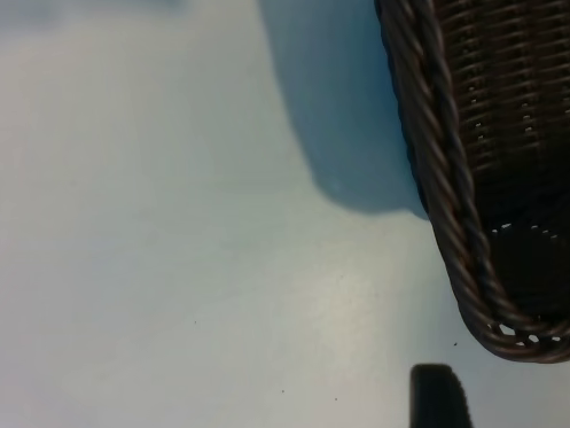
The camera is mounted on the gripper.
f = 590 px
what is distance of pixel (174, 106) to the camera Answer: 26 cm.
Find the depth of pixel (61, 407). Answer: 29 cm.
Can you estimate how far pixel (124, 118) is from pixel (232, 29)? Answer: 6 cm.
Going by depth from the camera, is pixel (393, 323) the nearer one relative to pixel (124, 118)? (Y/N) Answer: N.
What distance separates pixel (232, 29) from the camera? Answer: 26 cm.
I want to know how far pixel (204, 84) is from the camera. Answer: 26 cm.
